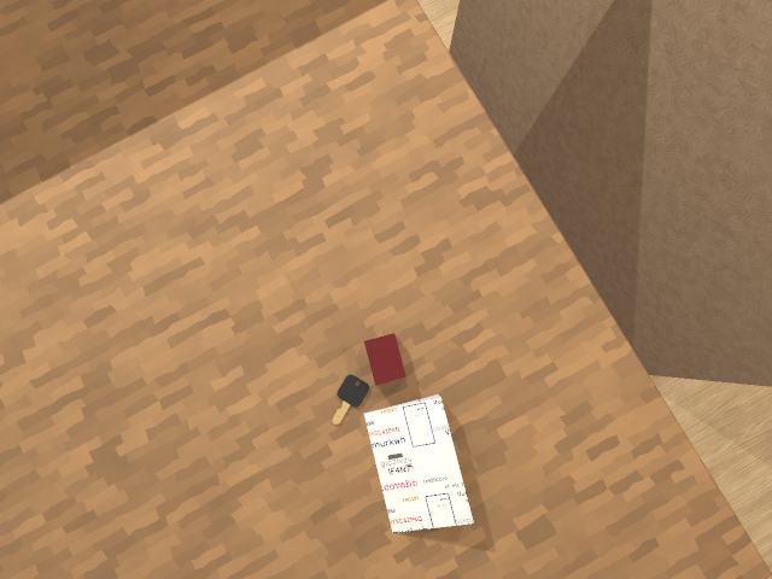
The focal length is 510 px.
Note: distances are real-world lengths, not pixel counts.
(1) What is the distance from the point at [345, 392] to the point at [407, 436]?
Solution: around 2.7 inches
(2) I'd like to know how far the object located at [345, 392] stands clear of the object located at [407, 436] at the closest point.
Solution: around 0.3 inches
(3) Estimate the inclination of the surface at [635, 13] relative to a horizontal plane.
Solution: around 90°
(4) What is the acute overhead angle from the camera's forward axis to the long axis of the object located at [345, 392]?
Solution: around 31°
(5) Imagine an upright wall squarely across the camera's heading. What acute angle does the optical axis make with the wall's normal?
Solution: around 83°
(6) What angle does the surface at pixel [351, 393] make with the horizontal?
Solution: around 0°
